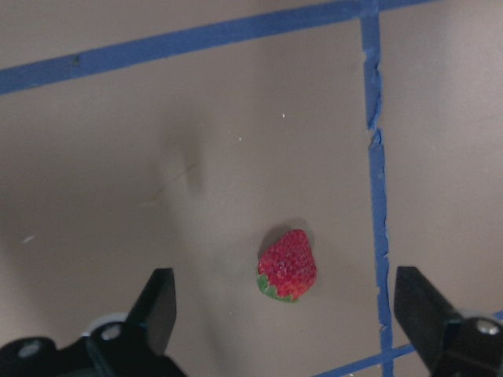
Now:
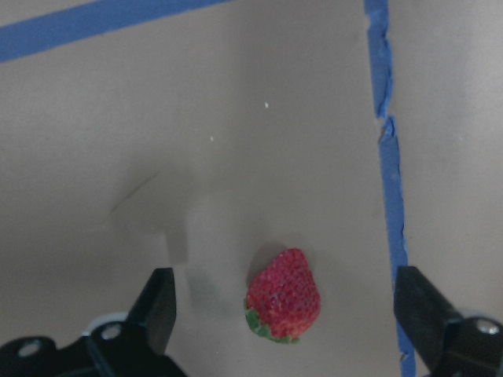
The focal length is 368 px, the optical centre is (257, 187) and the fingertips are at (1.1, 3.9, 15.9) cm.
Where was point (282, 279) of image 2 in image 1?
[288, 251]
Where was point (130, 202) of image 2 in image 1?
[173, 185]
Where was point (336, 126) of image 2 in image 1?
[336, 134]
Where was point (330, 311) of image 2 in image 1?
[324, 282]
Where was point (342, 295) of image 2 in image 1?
[333, 271]
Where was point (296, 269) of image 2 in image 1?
[299, 245]
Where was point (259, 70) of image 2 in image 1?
[280, 88]
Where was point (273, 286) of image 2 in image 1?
[280, 256]
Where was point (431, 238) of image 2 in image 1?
[408, 228]
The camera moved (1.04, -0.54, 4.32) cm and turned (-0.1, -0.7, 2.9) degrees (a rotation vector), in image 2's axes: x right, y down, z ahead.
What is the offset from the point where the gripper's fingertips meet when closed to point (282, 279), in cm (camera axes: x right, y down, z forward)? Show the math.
Same point in image 1: (288, 251)
Lens distortion: small
With the camera's turn undone = (288, 251) rotated by (0.1, 0.7, -2.9) degrees = (296, 249)
Shift in y = 249 - 279 = -30 px
Pixels from centre = 249 - 187 = 62 px
Depth = (focal length * move down - pixels from centre * move ahead) / shift = (368 * (-0.54) - 62 * 4.32) / (-30) = (-198.72 - 267.84) / (-30) = -466.56 / (-30) = 15.6 cm
Right of the camera = (x - centre x) * depth / focal length = (282 - 257) * 15.6 / 368 = 1.1 cm
Down from the camera = (y - centre y) * depth / focal length = (279 - 187) * 15.6 / 368 = 3.9 cm
Offset = (right, down, depth) - fingertips = (1.1, 3.9, 15.6) - (1.1, 3.9, 15.9) = (0.0, 0.0, -0.3) cm
Between the fingers? yes
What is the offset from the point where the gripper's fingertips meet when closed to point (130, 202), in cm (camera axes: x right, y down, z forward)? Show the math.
Same point in image 1: (173, 185)
Lens distortion: small
With the camera's turn undone = (173, 185) rotated by (0.1, 0.7, -2.9) degrees = (178, 188)
Shift in x = 178 - 130 = 48 px
Pixels from centre = 178 - 257 = -79 px
Depth = (focal length * move right - pixels from centre * move ahead) / shift = (368 * 1.04 - (-79) * 4.32) / 48 = (382.72 - (-341.28)) / 48 = 724 / 48 = 15.1 cm
Right of the camera = (x - centre x) * depth / focal length = (130 - 257) * 15.1 / 368 = -5.2 cm
Down from the camera = (y - centre y) * depth / focal length = (202 - 187) * 15.1 / 368 = 0.6 cm
Offset = (right, down, depth) - fingertips = (-5.2, 0.6, 15.1) - (1.1, 3.9, 15.9) = (-6.3, -3.3, -0.8) cm
Between the fingers? no
